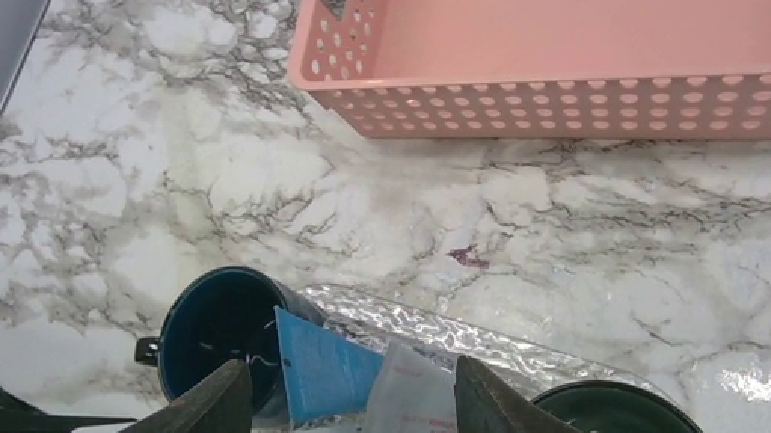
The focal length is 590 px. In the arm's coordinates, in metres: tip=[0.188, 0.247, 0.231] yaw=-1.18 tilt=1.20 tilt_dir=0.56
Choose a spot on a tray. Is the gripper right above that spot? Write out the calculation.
Tray: at (645, 35)
Going straight down, the gripper lands at: (517, 430)
Offset right in the image ≈ 0.098 m
Offset up in the image ≈ 0.231 m
Image right, in the arm's axes = (cos(yaw), sin(yaw)) = (cos(-1.18), sin(-1.18)) = (0.381, -0.925)
Image up, in the arm's axes = (-sin(yaw), cos(yaw)) = (0.925, 0.381)
Move = offset right · image right + offset up · image up = 0.098 · (0.381, -0.925) + 0.231 · (0.925, 0.381) = (0.251, -0.003) m
New position = tip + move = (0.188, 0.247) + (0.251, -0.003) = (0.439, 0.244) m
Distance to move = √(0.251² + (-0.003)²) = 0.251 m
Lined up (within 0.02 m)? 0.251 ≥ 0.02, so no
